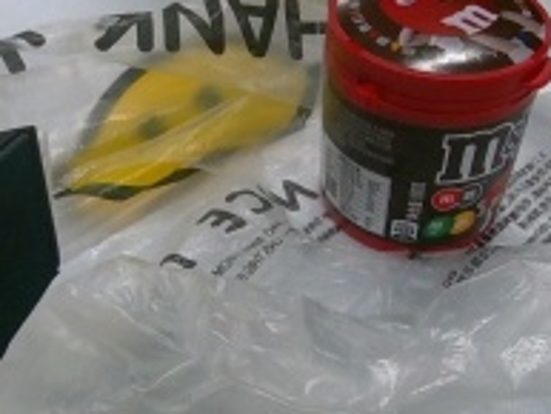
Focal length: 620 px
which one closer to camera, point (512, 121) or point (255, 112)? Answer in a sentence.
Between point (512, 121) and point (255, 112), the one closer to the camera is point (512, 121).
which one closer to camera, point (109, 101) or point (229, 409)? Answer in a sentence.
Between point (109, 101) and point (229, 409), the one closer to the camera is point (229, 409).
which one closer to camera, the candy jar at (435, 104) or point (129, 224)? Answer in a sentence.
Between the candy jar at (435, 104) and point (129, 224), the one closer to the camera is the candy jar at (435, 104).
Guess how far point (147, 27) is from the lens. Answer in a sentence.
In camera coordinates, point (147, 27) has a depth of 227 mm.
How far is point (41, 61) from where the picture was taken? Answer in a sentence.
In this image, the depth of point (41, 61) is roughly 214 mm.
